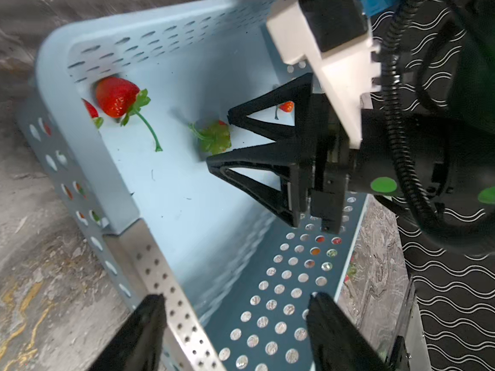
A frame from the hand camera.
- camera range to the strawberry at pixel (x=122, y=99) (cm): 18.1
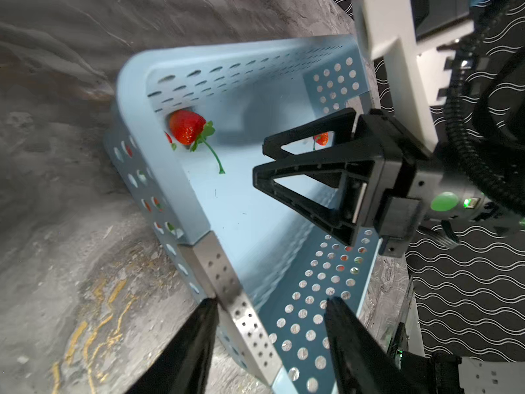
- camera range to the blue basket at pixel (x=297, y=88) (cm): 30.6
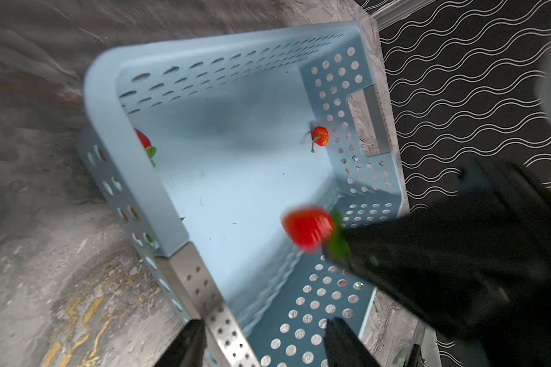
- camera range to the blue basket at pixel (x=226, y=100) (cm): 22.3
